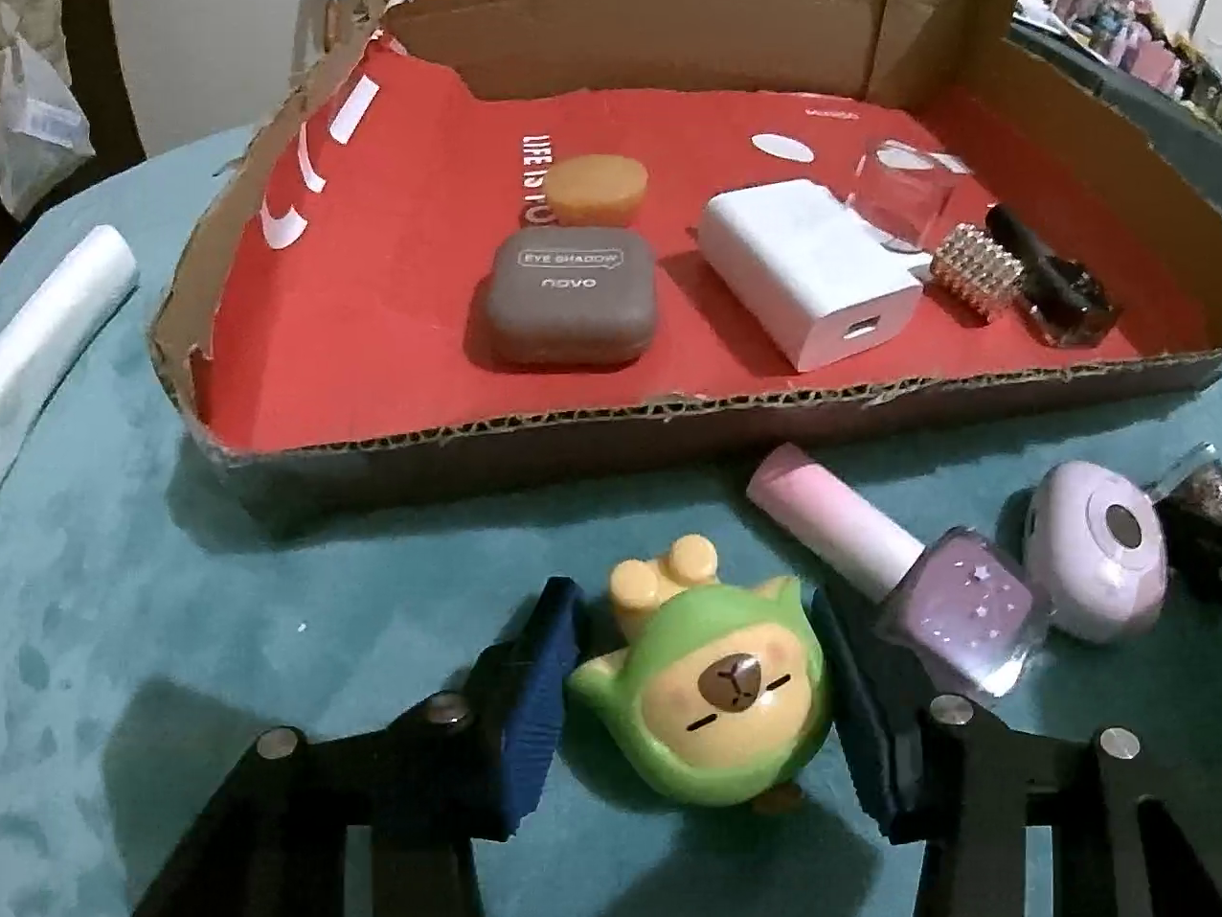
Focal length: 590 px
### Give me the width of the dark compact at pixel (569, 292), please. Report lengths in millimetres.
45 mm.

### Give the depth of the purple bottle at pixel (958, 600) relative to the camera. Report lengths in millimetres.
112 mm.

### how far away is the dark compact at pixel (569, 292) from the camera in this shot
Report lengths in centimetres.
15 cm.

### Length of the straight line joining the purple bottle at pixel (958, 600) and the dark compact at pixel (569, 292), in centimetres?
12 cm.

